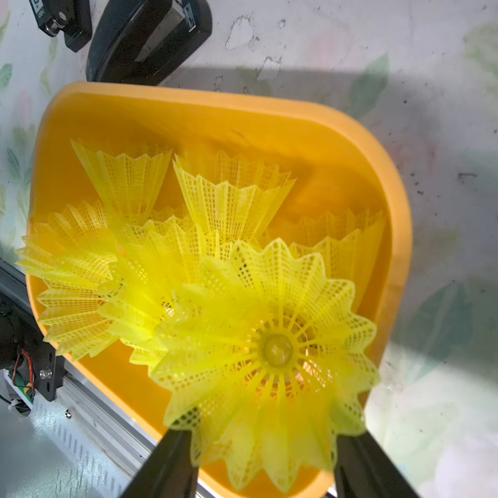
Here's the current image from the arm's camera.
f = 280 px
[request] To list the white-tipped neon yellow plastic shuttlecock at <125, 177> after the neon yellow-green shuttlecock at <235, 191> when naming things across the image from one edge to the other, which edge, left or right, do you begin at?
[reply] right
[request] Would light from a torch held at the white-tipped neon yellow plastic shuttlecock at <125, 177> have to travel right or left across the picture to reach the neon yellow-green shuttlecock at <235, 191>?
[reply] right
